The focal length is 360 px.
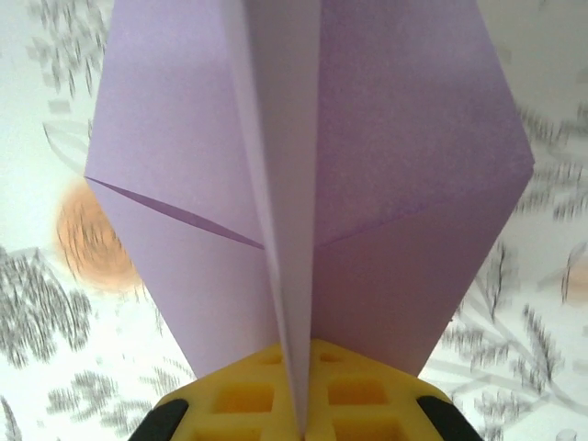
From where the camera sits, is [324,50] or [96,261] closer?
[324,50]

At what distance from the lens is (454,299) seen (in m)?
0.090

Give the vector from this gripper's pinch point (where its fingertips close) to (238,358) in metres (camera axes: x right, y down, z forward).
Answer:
(-0.017, 0.002, 0.004)

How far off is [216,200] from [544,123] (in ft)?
0.341

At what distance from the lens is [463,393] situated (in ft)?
0.407

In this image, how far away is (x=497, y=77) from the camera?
81 millimetres

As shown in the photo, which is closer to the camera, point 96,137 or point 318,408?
point 318,408

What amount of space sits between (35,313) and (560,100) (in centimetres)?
19.8

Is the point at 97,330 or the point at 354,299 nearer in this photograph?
the point at 354,299

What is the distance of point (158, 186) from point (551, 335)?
13.1 centimetres

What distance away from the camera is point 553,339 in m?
0.119

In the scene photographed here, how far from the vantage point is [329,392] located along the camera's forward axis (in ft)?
0.217

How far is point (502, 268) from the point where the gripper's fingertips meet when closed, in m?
0.074

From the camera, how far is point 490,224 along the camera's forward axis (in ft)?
0.274

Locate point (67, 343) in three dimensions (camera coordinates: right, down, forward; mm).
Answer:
(-88, 47, 137)

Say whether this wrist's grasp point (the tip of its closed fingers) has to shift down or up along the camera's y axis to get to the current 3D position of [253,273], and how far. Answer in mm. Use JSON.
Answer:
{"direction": "up", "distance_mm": 24}

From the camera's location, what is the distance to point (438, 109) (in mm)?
76

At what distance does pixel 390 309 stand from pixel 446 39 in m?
0.062

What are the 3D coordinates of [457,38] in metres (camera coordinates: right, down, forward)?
(0.035, -0.040, 0.078)

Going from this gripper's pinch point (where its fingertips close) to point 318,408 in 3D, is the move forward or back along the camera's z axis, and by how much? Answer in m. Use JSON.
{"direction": "back", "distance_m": 0.033}

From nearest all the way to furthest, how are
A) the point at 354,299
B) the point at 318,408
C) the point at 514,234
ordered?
the point at 318,408, the point at 354,299, the point at 514,234

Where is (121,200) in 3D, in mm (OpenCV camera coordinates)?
(-41, -5, 84)

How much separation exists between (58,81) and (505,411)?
19.4 cm

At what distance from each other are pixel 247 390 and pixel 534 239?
0.102 meters

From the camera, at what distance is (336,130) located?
0.074m

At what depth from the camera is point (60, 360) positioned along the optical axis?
13.8 centimetres

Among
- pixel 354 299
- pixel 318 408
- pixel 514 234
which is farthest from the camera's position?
pixel 514 234
